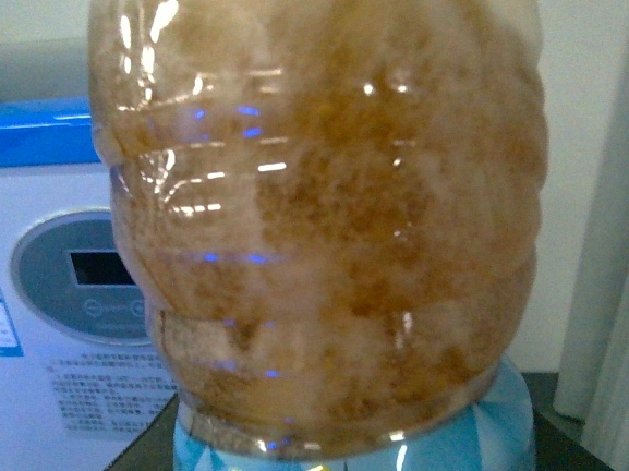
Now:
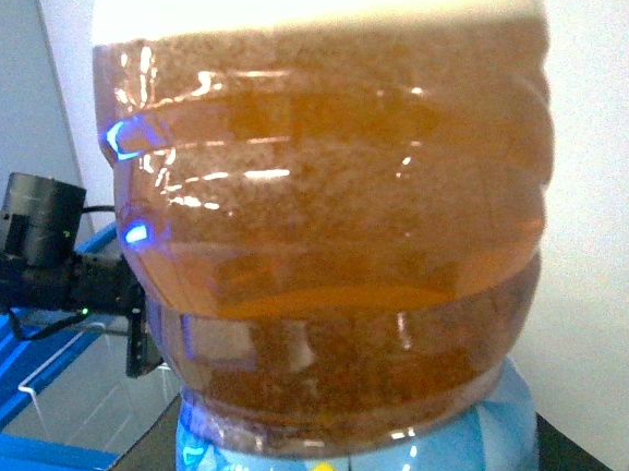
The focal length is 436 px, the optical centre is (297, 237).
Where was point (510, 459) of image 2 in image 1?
on the gripper
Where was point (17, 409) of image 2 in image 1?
out of view
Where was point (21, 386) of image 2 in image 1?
out of view
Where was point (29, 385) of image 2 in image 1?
out of view
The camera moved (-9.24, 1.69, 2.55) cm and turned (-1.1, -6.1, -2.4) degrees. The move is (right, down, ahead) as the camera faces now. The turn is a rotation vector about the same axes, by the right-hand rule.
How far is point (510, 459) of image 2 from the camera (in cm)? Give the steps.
Same point in image 1: it moves with the camera, so can't triangulate
Depth by eye ≈ 8.1 cm
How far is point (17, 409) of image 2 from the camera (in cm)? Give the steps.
Same point in image 1: out of view, so can't triangulate
Depth by eye ≈ 53.1 cm
